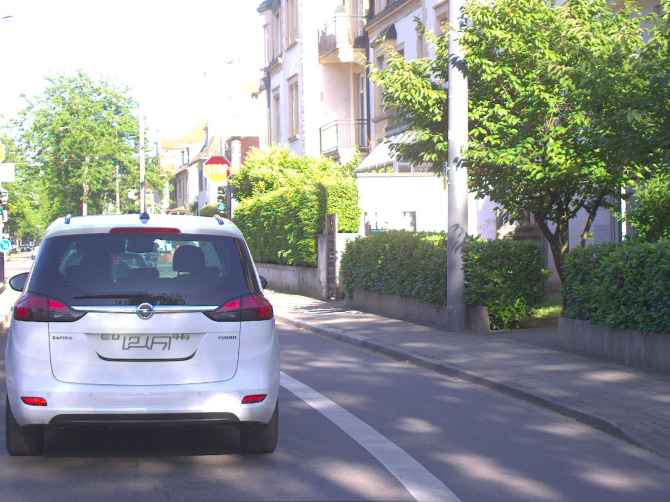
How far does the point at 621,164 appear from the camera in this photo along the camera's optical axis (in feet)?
66.3

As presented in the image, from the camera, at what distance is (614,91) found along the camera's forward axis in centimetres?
1572

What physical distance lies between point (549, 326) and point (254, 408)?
1251 cm

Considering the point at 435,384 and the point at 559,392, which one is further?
the point at 435,384

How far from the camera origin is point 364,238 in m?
27.6

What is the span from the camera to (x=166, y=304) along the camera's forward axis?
28.9ft

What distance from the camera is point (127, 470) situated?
30.0ft

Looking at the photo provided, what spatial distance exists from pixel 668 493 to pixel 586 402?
390 centimetres

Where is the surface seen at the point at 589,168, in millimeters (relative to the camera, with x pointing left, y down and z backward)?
(-3481, -1120, -19679)

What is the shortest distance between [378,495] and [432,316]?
14785mm

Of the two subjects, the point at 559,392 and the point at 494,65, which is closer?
the point at 559,392

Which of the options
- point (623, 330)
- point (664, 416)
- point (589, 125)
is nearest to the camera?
point (664, 416)

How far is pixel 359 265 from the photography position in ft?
91.8

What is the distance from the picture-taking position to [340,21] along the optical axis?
52.6 m

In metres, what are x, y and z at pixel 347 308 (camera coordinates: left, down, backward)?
(-0.23, 1.09, -27.66)

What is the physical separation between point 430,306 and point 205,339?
47.7 ft

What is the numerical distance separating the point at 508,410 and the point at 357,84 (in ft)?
134

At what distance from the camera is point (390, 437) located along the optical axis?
35.6 feet

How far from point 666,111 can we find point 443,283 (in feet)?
20.9

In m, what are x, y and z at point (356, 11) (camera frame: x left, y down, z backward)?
(-0.74, -8.22, -49.40)

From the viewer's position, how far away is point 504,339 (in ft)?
61.9

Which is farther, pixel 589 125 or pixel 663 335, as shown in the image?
pixel 589 125

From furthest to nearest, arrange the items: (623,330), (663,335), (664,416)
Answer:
(623,330), (663,335), (664,416)
